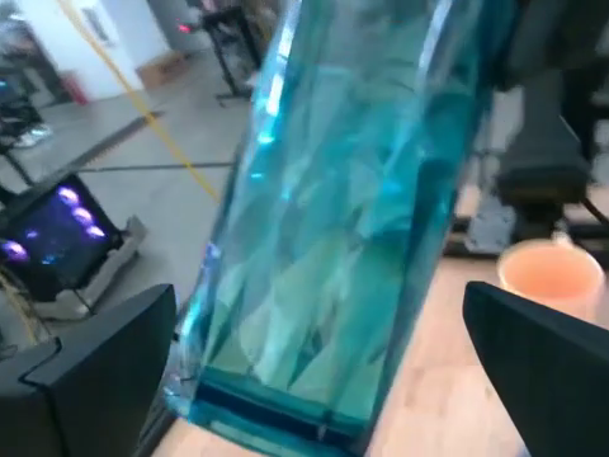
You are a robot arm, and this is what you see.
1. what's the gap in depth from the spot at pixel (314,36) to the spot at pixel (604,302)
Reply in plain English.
About 34.0 cm.
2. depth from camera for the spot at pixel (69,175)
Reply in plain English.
Roughly 229.9 cm from the viewpoint.
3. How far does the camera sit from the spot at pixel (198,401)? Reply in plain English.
I'd say 11.9 cm.
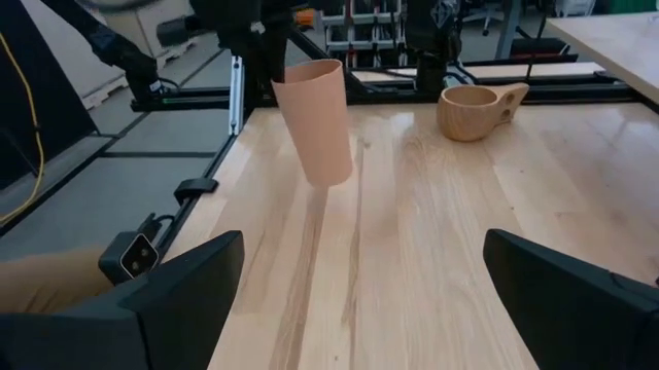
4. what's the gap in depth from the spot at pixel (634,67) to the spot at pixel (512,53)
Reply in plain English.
About 200.9 cm.
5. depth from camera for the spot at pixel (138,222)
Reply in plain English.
Roughly 167.7 cm from the viewpoint.
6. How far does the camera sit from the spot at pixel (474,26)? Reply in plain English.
I'd say 359.0 cm.
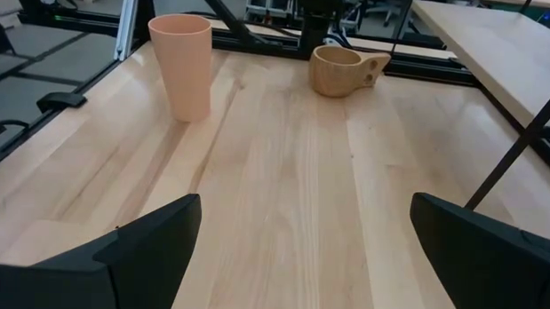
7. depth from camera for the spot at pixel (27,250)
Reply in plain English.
Roughly 25.8 cm from the viewpoint.
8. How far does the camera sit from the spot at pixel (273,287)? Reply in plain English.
I'd say 25.3 cm.
